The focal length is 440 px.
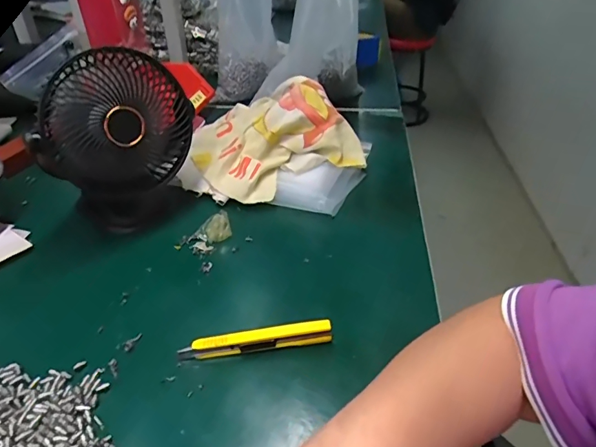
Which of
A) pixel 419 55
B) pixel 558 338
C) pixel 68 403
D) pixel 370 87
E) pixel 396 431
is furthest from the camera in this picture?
pixel 419 55

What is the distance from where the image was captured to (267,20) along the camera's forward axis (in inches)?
28.77

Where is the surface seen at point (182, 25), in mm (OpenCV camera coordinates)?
(-224, -384, 853)

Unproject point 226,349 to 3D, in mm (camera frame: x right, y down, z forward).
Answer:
(-58, 102, 358)

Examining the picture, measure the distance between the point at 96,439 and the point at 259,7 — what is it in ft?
2.149

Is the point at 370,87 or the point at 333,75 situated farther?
the point at 370,87

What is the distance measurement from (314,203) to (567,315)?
0.295 m

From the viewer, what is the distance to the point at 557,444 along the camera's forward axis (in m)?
0.278

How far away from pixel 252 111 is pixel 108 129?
8.18 inches

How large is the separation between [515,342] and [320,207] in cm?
26.5

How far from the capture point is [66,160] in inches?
17.53

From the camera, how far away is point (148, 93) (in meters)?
0.465

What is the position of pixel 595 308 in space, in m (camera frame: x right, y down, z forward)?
(0.179, 0.051, 0.265)

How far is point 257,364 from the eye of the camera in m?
0.353

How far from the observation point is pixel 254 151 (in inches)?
21.52

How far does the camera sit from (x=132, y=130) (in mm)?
447

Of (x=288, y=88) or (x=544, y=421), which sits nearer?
(x=544, y=421)

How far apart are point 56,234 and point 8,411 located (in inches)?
8.72

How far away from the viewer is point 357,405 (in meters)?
0.250

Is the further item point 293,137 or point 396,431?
point 293,137

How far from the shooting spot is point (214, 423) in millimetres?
313

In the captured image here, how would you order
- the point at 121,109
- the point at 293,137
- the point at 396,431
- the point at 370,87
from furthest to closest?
the point at 370,87 → the point at 293,137 → the point at 121,109 → the point at 396,431

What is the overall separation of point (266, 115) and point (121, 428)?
0.390m
